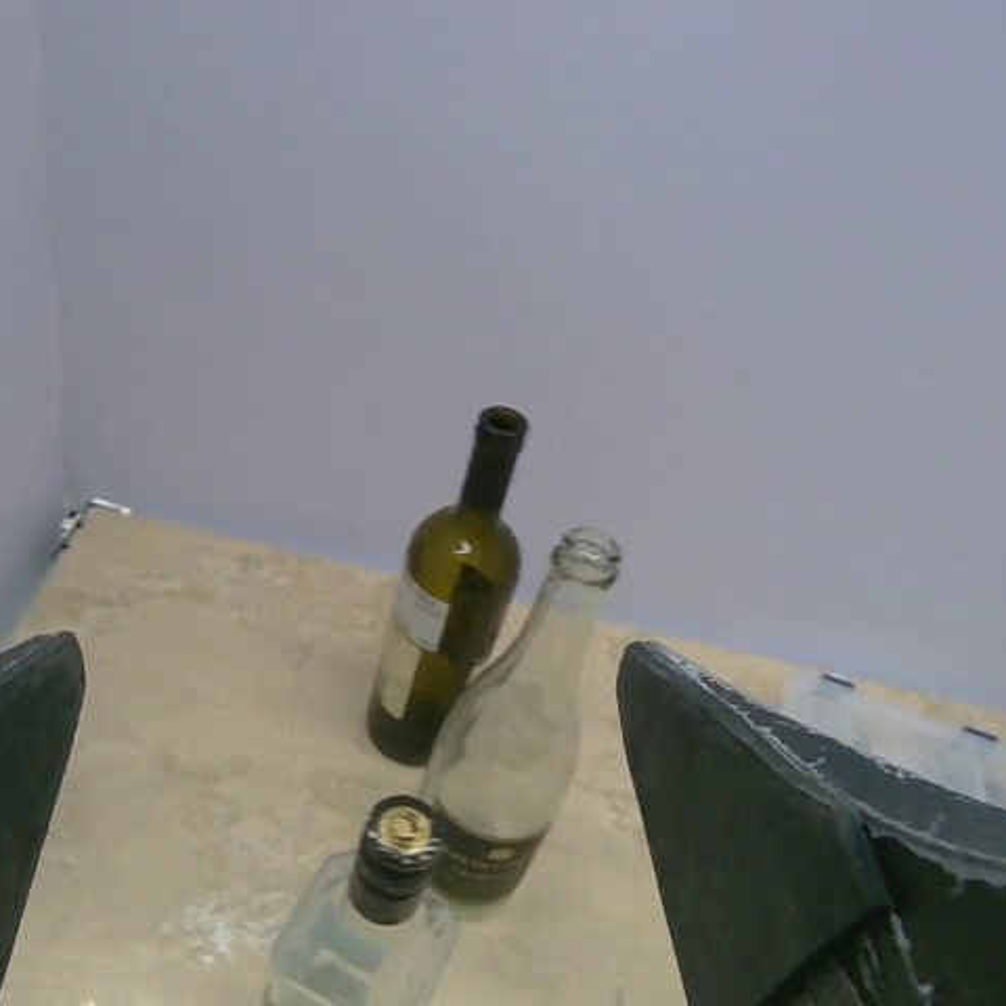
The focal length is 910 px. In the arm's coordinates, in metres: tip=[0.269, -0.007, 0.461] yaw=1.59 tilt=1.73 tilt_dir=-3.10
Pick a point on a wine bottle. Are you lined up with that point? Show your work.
Wine bottle: pixel (464, 560)
Where the gripper would land, going straight down: below the picture
Offset right in the picture: about 0.090 m
Offset up in the picture: about 0.311 m
Picture right, in the arm's axes = (cos(yaw), sin(yaw)) = (cos(1.59), sin(1.59)) = (-0.019, 1.000)
Picture up, in the arm's axes = (-sin(yaw), cos(yaw)) = (-1.000, -0.019)
Move = offset right * picture right + offset up * picture up = 0.090 * (-0.019, 1.000) + 0.311 * (-1.000, -0.019) = (-0.313, 0.084) m
Target = tip + move = (0.269, -0.007) + (-0.313, 0.084) = (-0.044, 0.077) m
Length of the move = sqrt((-0.313)^2 + 0.084^2) = 0.324 m
Lined up (within 0.02 m)? 0.324 >= 0.02, so no
